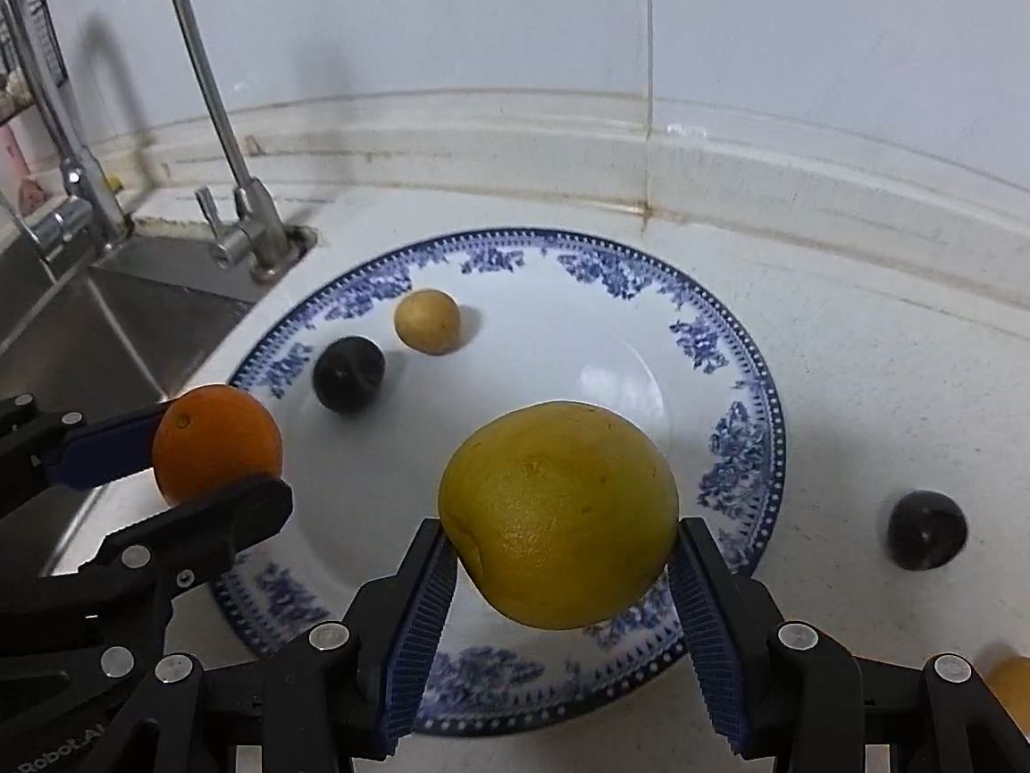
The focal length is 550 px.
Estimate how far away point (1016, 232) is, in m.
0.209
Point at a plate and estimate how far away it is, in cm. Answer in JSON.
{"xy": [561, 314], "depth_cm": 23.7}
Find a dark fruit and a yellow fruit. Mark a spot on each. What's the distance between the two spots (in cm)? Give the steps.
Dark fruit: pixel (928, 524), depth ≈ 13.9 cm
Yellow fruit: pixel (556, 499), depth ≈ 9.8 cm
Gap across the image ≈ 11.6 cm
Depth gap = 13.9 - 9.8 = 4.1 cm
Distance = √(gap across the image² + depth gap²) = √(11.6² + 4.1²) = 12.3 cm
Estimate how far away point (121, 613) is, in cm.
7.6
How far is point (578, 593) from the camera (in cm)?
9.8
